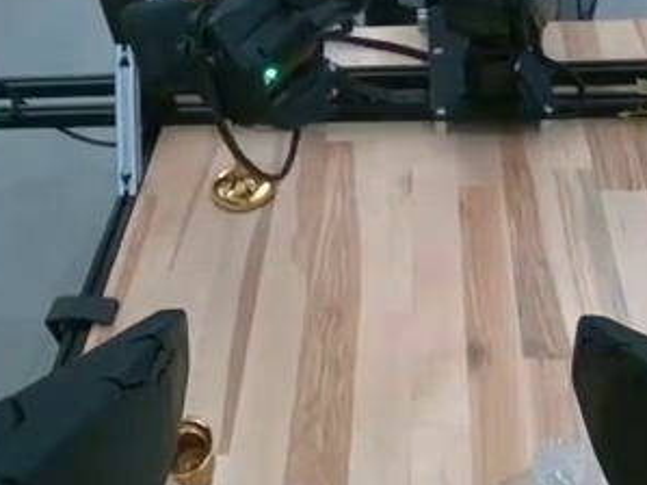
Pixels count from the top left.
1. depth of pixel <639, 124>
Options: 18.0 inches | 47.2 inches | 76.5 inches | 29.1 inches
29.1 inches
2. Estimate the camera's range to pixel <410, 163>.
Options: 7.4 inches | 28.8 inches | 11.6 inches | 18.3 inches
28.8 inches
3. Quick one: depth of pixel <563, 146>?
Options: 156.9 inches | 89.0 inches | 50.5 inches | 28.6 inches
28.6 inches
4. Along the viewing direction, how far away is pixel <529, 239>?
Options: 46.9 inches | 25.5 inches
25.5 inches
